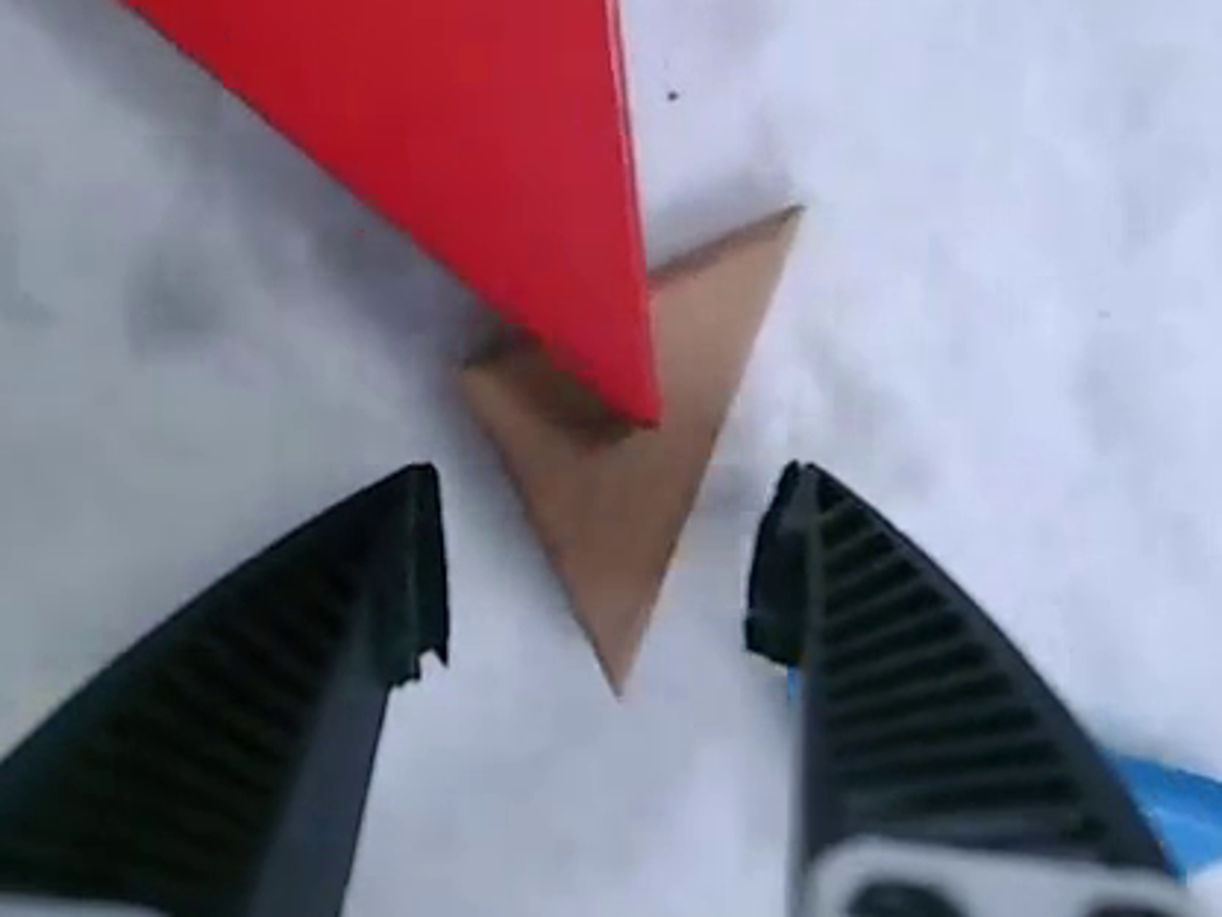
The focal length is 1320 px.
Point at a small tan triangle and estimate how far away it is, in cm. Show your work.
Position in the image: (630, 462)
Edges: (470, 359), (712, 451)
Apparent span = sqrt((712 - 470)**2 + (451 - 359)**2) = 259 px
Physical span ~ 2.5 cm
Depth = focal length * physical span / apparent span = 1320 * 2.5 / 259 = 12.7 cm
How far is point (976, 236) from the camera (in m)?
0.128
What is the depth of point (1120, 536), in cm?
13.3
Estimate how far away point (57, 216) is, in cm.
13.0
